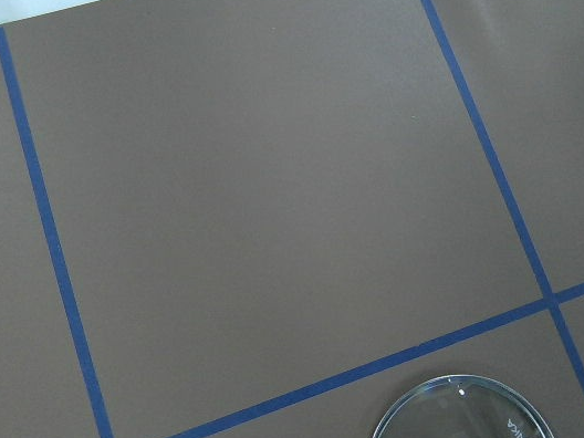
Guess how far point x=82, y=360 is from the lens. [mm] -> 427 mm
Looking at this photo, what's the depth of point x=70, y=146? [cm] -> 46.1 cm
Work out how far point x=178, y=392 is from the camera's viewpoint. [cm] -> 42.9 cm
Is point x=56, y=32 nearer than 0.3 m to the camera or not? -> No
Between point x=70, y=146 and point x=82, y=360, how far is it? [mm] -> 187 mm
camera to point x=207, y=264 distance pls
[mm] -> 451 mm
